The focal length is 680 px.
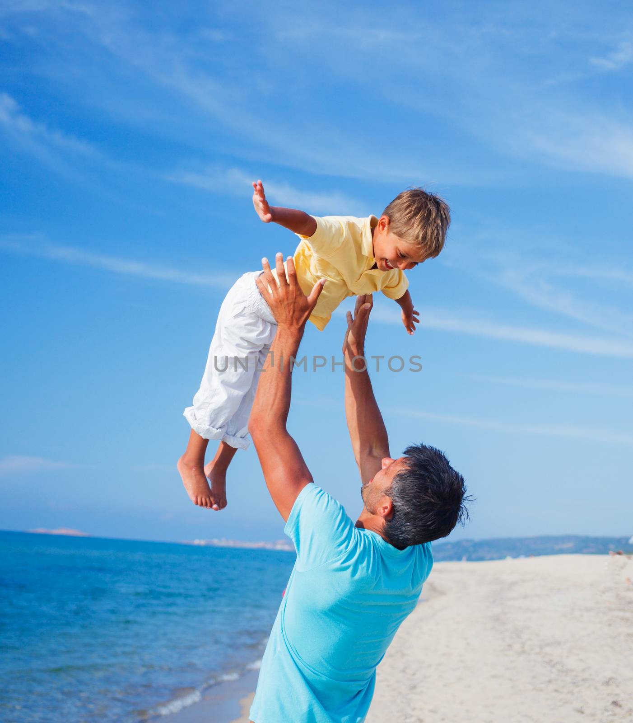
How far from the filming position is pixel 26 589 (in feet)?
93.1

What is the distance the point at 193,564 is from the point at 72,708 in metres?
54.6

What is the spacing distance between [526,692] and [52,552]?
2370 inches

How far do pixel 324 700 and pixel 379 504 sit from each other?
84 cm

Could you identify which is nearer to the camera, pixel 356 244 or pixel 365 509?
pixel 365 509

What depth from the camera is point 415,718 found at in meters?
7.97

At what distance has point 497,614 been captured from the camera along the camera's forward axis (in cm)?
1543

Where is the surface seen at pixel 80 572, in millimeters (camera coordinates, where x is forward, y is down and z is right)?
(39188, 12116, -13567)

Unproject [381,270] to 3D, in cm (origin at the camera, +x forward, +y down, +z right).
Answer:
(383, -51, 36)

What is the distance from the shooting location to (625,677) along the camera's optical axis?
923 centimetres

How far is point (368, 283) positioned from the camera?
12.6ft

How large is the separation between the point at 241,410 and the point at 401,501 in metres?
1.64

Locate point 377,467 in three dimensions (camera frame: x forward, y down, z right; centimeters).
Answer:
(346, 54, 31)

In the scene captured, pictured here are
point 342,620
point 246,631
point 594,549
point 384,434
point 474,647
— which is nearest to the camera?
point 342,620

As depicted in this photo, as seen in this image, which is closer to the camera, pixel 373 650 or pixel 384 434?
pixel 373 650

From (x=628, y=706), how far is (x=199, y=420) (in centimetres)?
698

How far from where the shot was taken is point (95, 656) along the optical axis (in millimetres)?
13867

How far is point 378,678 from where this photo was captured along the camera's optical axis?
10.1 meters

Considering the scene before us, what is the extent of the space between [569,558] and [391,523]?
1197 inches

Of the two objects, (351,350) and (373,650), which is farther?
(351,350)

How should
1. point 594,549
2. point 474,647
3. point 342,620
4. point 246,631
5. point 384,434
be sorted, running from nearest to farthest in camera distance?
1. point 342,620
2. point 384,434
3. point 474,647
4. point 246,631
5. point 594,549

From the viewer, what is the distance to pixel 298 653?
270cm

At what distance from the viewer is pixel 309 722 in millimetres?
2670
